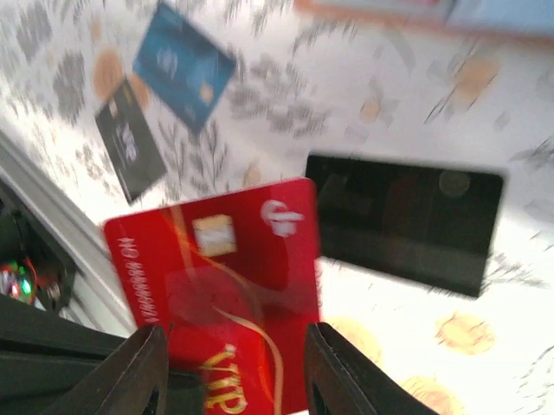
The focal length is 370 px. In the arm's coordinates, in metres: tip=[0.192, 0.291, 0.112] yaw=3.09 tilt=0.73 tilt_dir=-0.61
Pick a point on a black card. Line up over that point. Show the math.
Black card: pixel (405, 220)
Spot straight below the gripper: (275, 323)
Error right in the picture: about 0.013 m
Error up in the picture: about 0.023 m
Picture right, in the arm's axes = (cos(yaw), sin(yaw)) = (cos(3.09), sin(3.09)) = (-0.999, 0.052)
Picture up, in the arm's axes = (-sin(yaw), cos(yaw)) = (-0.052, -0.999)
Move = error right * picture right + error up * picture up = 0.013 * (-0.999, 0.052) + 0.023 * (-0.052, -0.999) = (-0.014, -0.022) m
Goal = tip + move = (0.192, 0.291) + (-0.014, -0.022) = (0.178, 0.269) m
Length of the move = sqrt((-0.014)^2 + (-0.022)^2) = 0.026 m
Lined up before the move (within 0.02 m)? 0.026 >= 0.02, so no
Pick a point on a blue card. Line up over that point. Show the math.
Blue card: pixel (184, 60)
Spot straight below the gripper: (275, 323)
Error right in the picture: about -0.123 m
Error up in the picture: about 0.120 m
Picture right, in the arm's axes = (cos(yaw), sin(yaw)) = (cos(3.09), sin(3.09)) = (-0.999, 0.052)
Picture up, in the arm's axes = (-sin(yaw), cos(yaw)) = (-0.052, -0.999)
Move = error right * picture right + error up * picture up = -0.123 * (-0.999, 0.052) + 0.120 * (-0.052, -0.999) = (0.117, -0.126) m
Goal = tip + move = (0.192, 0.291) + (0.117, -0.126) = (0.309, 0.165) m
Length of the move = sqrt(0.117^2 + (-0.126)^2) = 0.172 m
Lined up before the move (within 0.02 m)? 0.172 >= 0.02, so no
